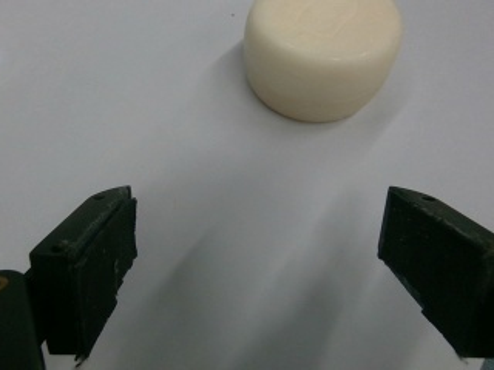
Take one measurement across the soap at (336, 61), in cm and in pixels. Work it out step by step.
Real size ≈ 6.0 cm
Edge pixels: (244, 61), (392, 61)
Apparent size = 392 - 244 = 148 px
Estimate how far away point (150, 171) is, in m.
0.149
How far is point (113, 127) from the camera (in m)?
0.161
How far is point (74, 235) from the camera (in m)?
0.069
